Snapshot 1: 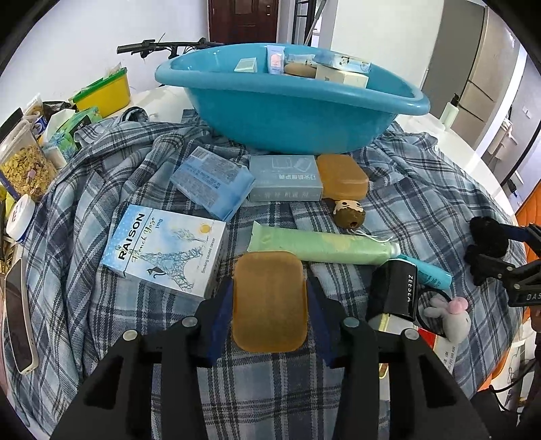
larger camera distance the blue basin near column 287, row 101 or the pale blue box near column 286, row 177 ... pale blue box
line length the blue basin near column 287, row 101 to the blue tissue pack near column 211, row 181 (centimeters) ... 8.1
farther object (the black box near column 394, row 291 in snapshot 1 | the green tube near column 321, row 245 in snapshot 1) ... green tube
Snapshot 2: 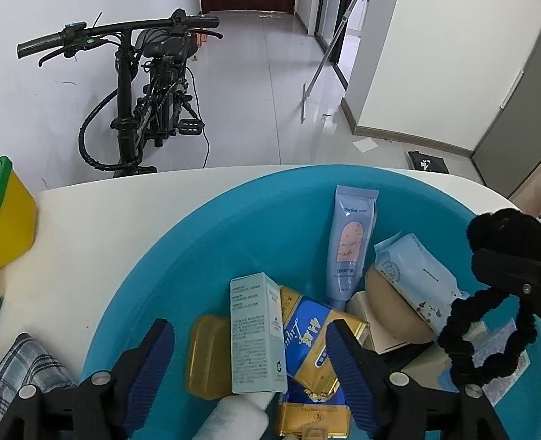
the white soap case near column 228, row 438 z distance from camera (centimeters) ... 13.5
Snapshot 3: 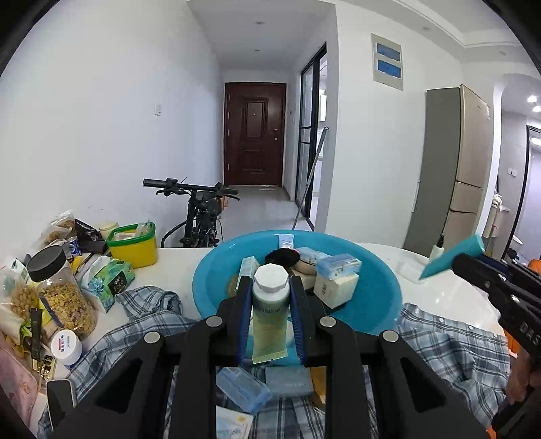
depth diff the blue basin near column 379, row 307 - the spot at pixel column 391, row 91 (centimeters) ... -97.8
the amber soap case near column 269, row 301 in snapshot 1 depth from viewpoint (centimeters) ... 10.8
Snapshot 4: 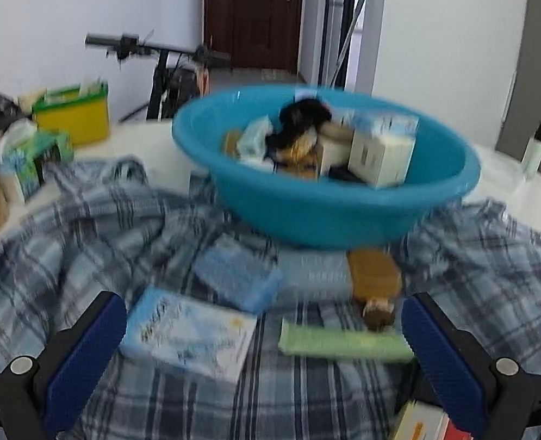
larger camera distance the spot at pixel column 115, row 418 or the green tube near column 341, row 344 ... green tube near column 341, row 344
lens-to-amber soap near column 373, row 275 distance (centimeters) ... 26.4
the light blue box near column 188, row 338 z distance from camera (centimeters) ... 20.8
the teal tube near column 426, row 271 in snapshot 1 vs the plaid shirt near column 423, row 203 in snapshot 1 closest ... teal tube
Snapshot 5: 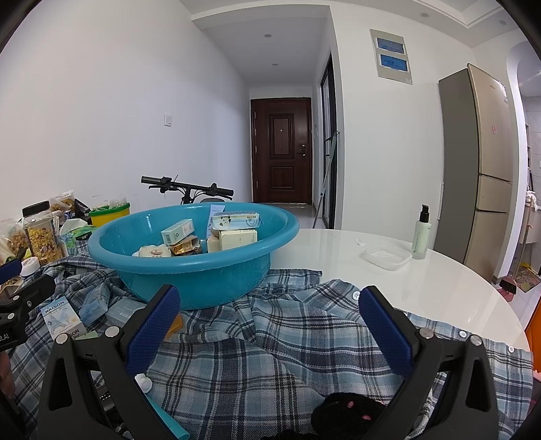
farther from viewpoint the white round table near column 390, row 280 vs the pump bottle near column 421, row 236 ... pump bottle
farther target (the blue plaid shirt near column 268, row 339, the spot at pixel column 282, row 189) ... spot at pixel column 282, row 189
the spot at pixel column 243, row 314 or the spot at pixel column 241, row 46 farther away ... spot at pixel column 241, row 46
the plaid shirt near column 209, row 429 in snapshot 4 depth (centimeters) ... 17.7
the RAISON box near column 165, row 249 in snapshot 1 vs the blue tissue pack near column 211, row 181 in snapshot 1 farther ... blue tissue pack
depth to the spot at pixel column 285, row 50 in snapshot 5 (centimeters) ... 225.6
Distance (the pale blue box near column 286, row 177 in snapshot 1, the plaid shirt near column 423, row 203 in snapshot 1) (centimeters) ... 15.8
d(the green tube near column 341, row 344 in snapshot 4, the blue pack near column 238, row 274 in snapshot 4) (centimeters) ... 9.2
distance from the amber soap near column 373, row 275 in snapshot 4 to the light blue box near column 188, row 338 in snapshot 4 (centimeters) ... 15.3
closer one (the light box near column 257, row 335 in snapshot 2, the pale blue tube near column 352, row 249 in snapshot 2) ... light box
